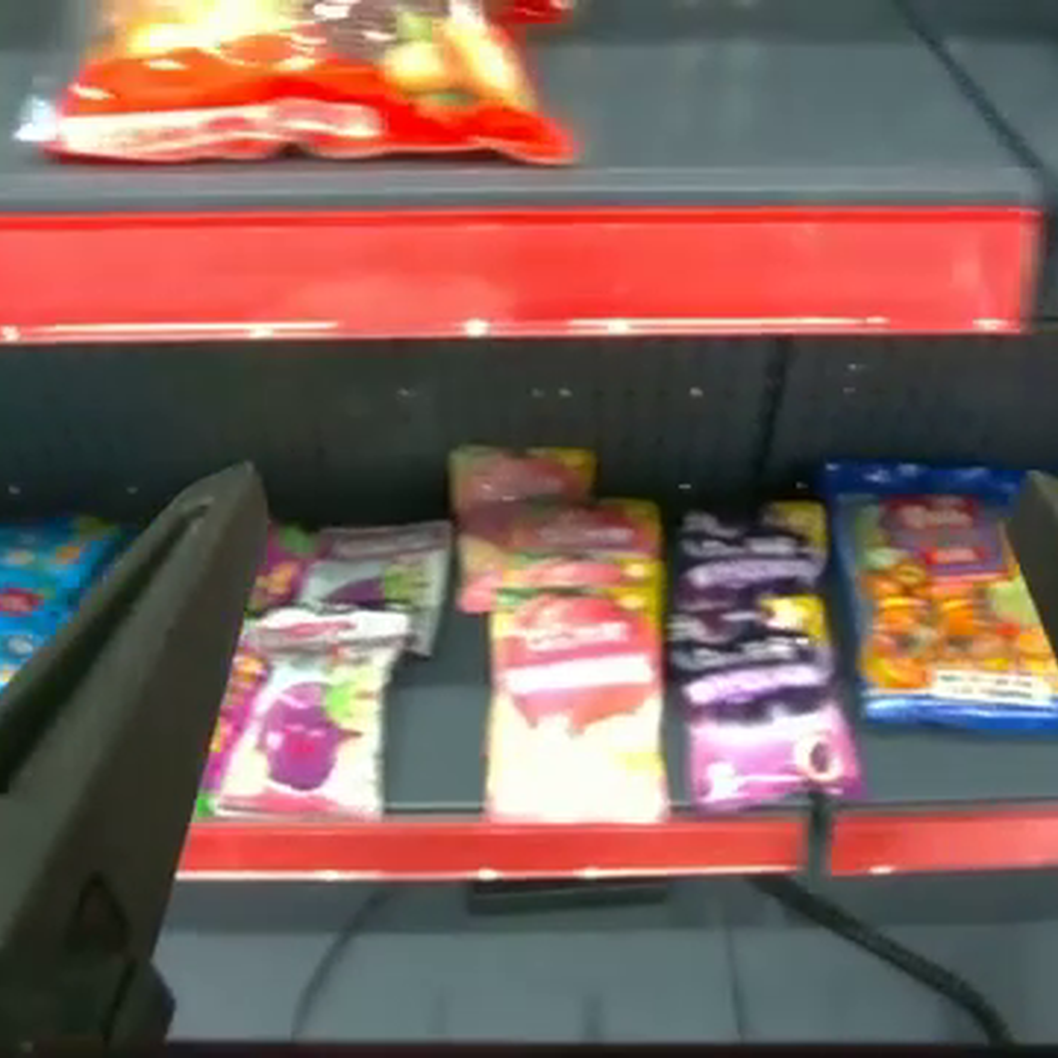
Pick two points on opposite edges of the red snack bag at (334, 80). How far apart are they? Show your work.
Actual size: about 15.3 cm
Opposite edges: (75, 79), (527, 82)
Apparent size = sqrt((527 - 75)^2 + (82 - 79)^2) = 452 px
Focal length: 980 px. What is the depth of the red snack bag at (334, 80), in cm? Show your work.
Distance from the camera = focal length * actual size / apparent size = 980 * 15.3 / 452 = 33.2 cm
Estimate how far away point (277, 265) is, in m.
0.312
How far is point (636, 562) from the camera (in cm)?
71.7
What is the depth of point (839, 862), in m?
0.622
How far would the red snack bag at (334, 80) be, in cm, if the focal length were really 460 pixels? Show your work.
Distance from the camera = focal length * actual size / apparent size = 460 * 15.3 / 452 = 15.6 cm
